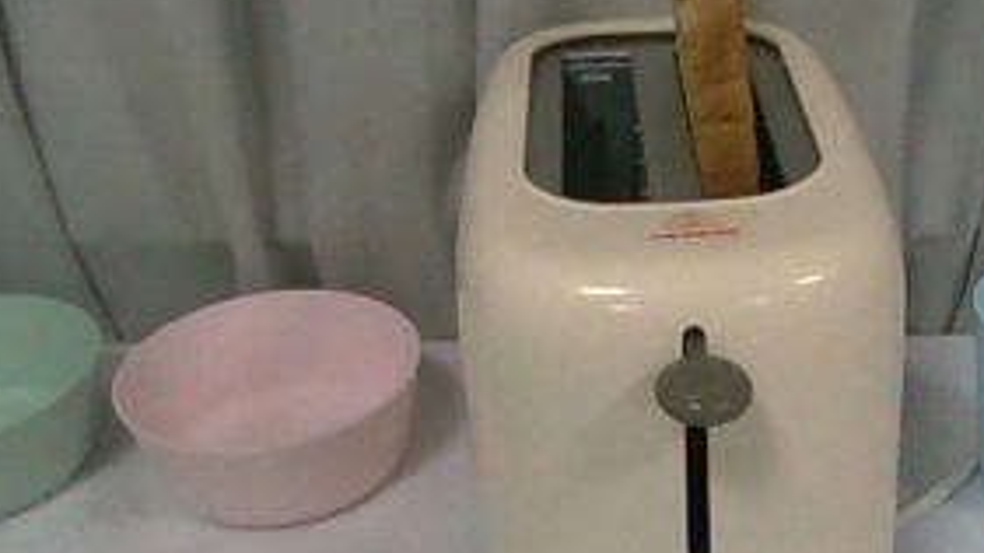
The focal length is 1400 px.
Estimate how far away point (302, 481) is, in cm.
51.5
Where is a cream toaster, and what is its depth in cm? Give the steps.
Position in the image: (681, 358)
Edge pixels: (463, 365), (901, 365)
Size in the image = 901 − 463 = 438 px
Real size ≈ 12.1 cm
Distance = focal length × real size ÷ size in the image = 1400 × 12.1 ÷ 438 = 38.7 cm
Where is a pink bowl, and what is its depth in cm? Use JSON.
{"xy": [267, 397], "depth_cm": 59.4}
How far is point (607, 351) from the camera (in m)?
0.365
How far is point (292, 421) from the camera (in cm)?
58.6
